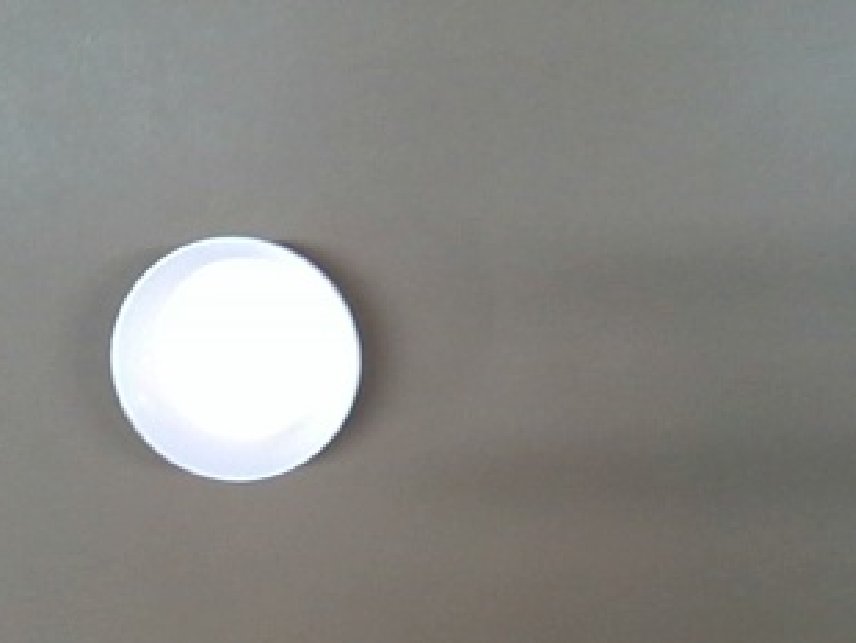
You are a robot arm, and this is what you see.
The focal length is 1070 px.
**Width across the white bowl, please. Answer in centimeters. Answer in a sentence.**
Measured across, the white bowl comes to 12.7 cm.

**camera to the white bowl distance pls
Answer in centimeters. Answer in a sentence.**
The white bowl sits 55.3 cm from the camera.

